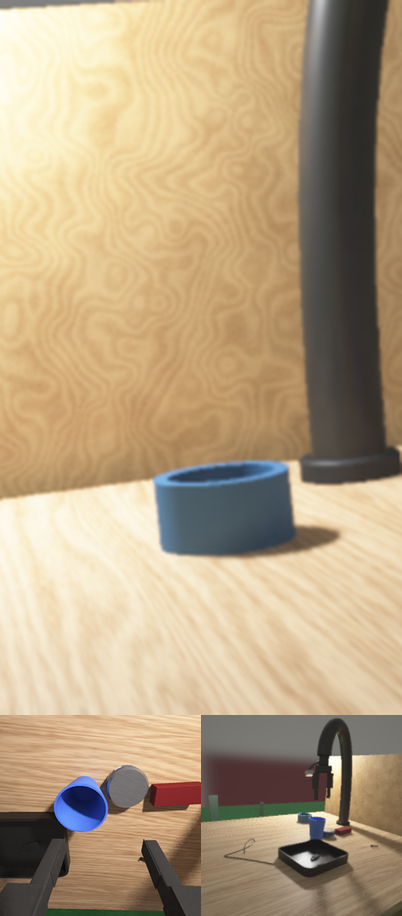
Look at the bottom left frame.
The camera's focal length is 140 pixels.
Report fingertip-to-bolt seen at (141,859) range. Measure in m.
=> about 0.313 metres
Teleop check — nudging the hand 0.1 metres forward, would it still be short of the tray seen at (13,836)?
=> yes
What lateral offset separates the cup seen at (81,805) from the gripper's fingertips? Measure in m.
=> left: 0.044 metres
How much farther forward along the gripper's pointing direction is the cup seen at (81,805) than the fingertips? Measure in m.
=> about 0.171 metres
